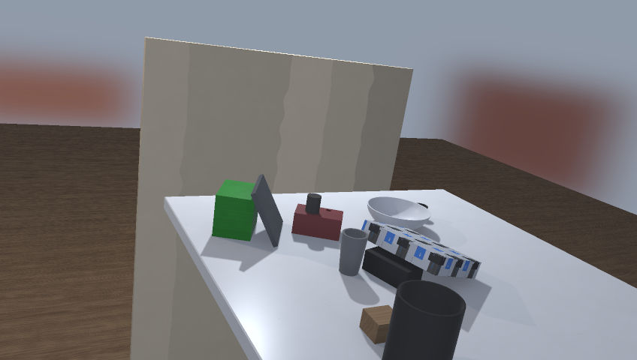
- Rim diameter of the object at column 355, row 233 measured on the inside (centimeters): 4 cm
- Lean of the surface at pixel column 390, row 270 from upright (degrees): 0 deg
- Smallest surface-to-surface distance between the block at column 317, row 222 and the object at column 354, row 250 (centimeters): 11 cm
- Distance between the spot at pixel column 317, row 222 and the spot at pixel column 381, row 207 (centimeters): 25 cm
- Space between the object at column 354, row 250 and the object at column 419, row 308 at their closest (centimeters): 19 cm
